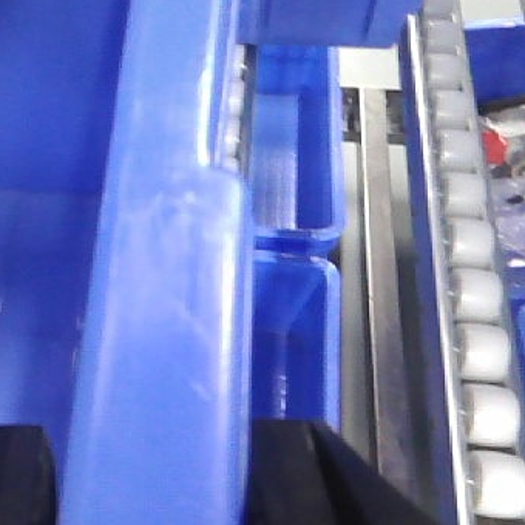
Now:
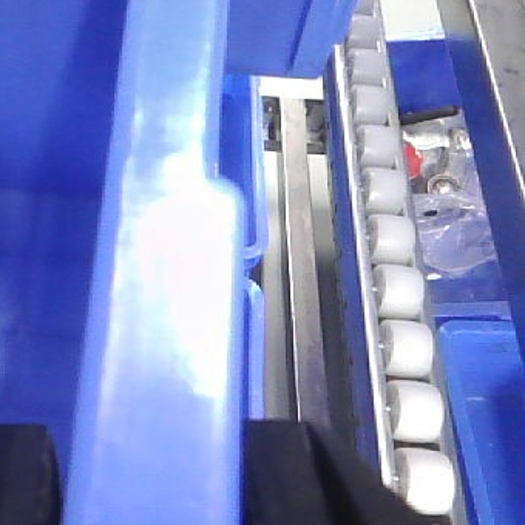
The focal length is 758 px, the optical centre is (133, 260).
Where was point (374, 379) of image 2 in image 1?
[441, 319]
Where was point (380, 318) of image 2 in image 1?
[450, 267]
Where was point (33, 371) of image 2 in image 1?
hidden
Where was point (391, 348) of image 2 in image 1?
[459, 291]
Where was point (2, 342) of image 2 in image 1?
hidden
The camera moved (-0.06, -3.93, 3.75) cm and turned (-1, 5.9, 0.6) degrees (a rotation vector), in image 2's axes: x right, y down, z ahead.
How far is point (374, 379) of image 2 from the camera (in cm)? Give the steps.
Same point in image 1: (441, 319)
Lens distortion: small
Without the rotation = (441, 319) rotated by (1, -5.9, -0.6) degrees = (354, 301)
Disparity in y = 301 - 379 = -78 px
Pixels from centre = 301 - 260 = 41 px
Depth = (focal length * move down - pixels from centre * move ahead) / disparity = (758 * (-3.93) - 41 * 3.75) / (-78) = (-2978.94 - 153.75) / (-78) = -3132.69 / (-78) = 40.2 cm
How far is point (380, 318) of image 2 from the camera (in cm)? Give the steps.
Same point in image 1: (450, 267)
Lens distortion: small
Without the rotation = (450, 267) rotated by (1, -5.9, -0.6) degrees = (362, 251)
Disparity in y = 251 - 318 = -67 px
Pixels from centre = 251 - 260 = -9 px
Depth = (focal length * move down - pixels from centre * move ahead) / disparity = (758 * (-3.93) - (-9) * 3.75) / (-67) = (-2978.94 - (-33.75)) / (-67) = -2945.19 / (-67) = 44.0 cm
